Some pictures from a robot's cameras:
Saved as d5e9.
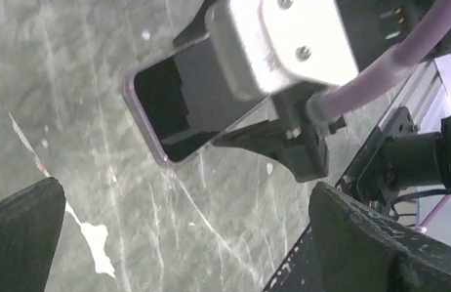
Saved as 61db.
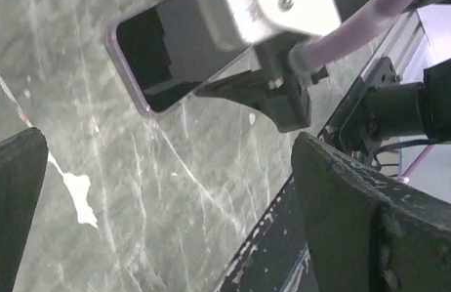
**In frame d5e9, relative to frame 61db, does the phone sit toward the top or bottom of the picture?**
bottom

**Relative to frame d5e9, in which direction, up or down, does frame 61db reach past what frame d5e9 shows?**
down

